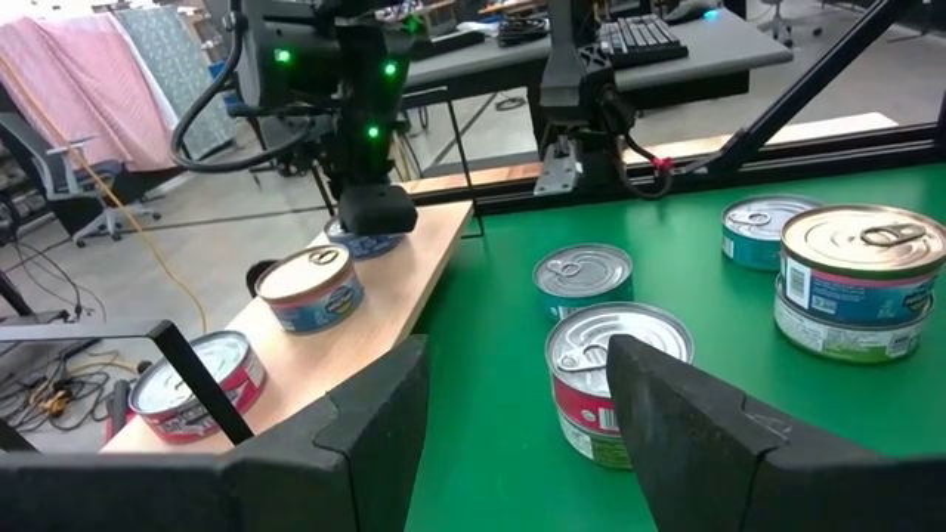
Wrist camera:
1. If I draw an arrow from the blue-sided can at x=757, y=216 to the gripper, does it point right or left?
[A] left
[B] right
A
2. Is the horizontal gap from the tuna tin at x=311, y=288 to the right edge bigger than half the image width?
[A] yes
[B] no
A
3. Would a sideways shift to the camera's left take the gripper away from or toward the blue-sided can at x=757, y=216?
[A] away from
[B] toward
A
